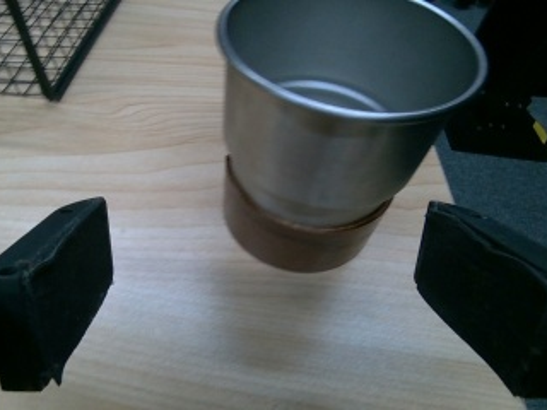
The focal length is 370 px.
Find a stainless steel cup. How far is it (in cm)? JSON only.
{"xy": [354, 72], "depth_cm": 14.6}
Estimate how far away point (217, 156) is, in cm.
19.4
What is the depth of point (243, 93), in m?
0.100
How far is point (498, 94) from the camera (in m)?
1.125
